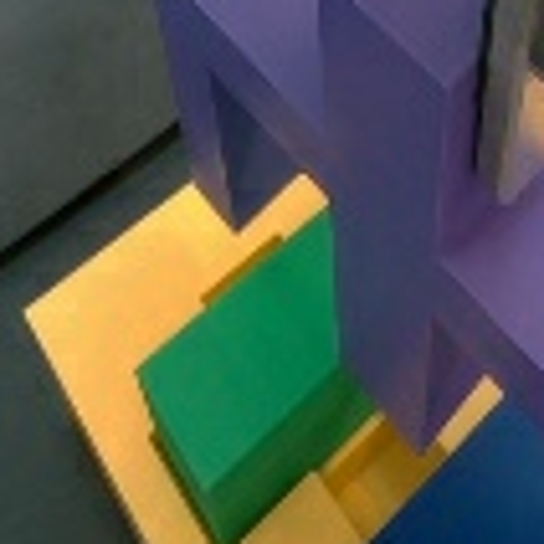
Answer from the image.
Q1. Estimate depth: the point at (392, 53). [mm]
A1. 127 mm.

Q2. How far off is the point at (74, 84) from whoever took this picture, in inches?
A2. 14.5 in.

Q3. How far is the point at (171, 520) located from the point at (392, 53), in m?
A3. 0.148 m.

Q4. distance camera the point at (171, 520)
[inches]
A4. 9.5 in.

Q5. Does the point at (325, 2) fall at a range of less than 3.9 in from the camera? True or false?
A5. False.

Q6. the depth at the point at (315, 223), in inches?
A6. 9.9 in.

